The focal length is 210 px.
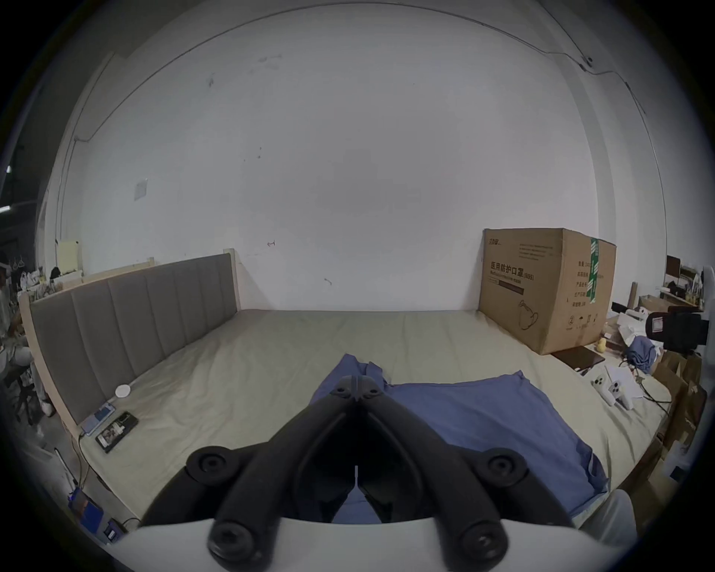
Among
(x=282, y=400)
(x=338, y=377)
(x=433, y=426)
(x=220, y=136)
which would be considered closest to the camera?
(x=433, y=426)

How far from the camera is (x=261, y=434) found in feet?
1.16

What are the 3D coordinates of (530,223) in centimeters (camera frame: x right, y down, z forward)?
(109.8, -40.4, 101.5)

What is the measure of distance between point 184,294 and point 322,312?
71.6 centimetres

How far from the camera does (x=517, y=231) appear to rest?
77.8 cm

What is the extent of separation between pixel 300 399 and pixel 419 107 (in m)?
1.49

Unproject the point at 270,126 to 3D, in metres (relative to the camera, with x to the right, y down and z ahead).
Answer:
(-0.528, -0.975, 0.968)

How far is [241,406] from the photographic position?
1.389ft

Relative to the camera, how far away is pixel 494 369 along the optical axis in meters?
0.57

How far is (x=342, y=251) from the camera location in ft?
3.72

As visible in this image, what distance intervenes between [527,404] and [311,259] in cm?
113.9

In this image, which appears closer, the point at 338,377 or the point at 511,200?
the point at 338,377

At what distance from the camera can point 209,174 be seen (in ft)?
3.40

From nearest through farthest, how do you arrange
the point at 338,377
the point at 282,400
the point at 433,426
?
the point at 433,426 → the point at 282,400 → the point at 338,377

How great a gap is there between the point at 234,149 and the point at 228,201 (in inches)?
13.75

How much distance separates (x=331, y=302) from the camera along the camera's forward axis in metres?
1.19

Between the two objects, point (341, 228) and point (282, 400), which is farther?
point (341, 228)

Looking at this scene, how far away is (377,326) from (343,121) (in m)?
1.13

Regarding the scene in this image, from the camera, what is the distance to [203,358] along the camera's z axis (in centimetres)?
61.2

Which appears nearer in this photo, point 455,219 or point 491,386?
point 491,386

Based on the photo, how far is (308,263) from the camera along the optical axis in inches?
45.36

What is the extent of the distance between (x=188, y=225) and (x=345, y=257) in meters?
1.12

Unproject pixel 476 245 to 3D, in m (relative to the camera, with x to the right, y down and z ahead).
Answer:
(0.693, -0.241, 1.096)
